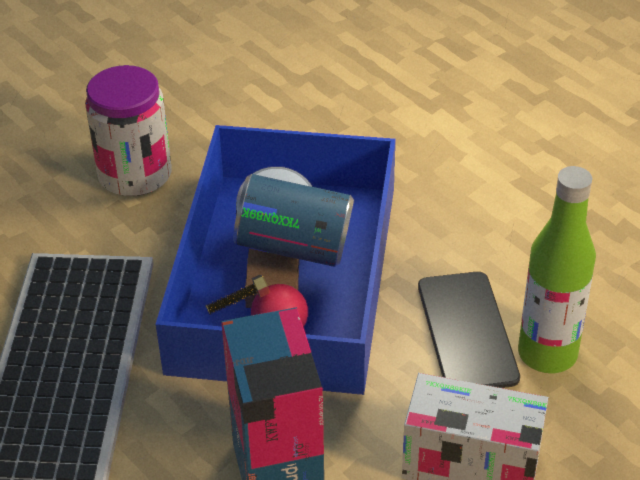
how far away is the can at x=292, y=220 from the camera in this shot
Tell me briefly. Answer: 132cm.
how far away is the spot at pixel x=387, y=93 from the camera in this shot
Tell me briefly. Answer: 165cm.
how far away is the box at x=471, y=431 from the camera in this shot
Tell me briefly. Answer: 118cm.
